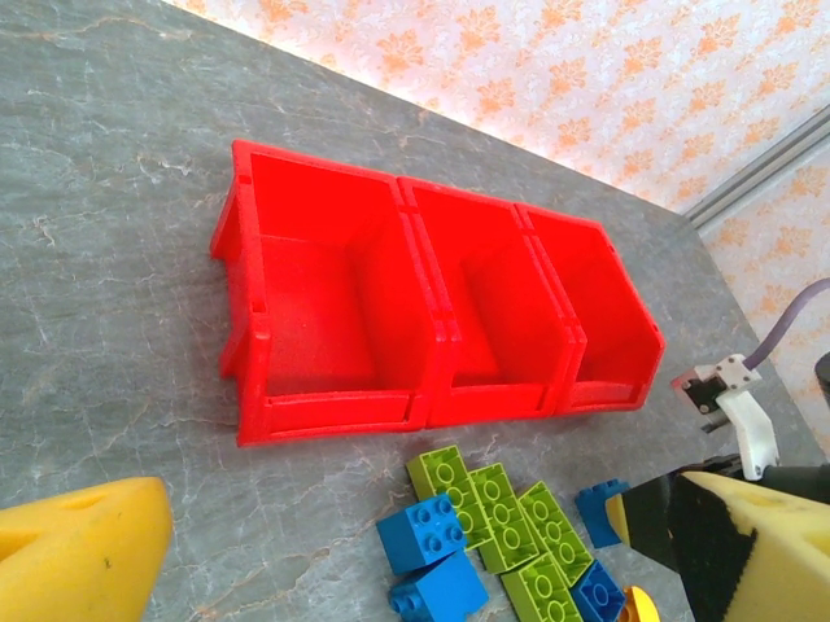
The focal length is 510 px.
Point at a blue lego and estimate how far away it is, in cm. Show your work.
Pixel: (422, 534)
Endpoints: (385, 549), (457, 520)
Span in the image = sqrt((457 - 385)^2 + (549 - 520)^2) = 78 px
Physical span: about 4.7 cm
Depth = focal length * physical span / span in the image = 510 * 4.7 / 78 = 30.7 cm
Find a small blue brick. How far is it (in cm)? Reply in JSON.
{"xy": [598, 596], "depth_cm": 34.8}
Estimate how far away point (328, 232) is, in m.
0.401
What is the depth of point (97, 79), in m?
0.391
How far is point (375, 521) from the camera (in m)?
0.315
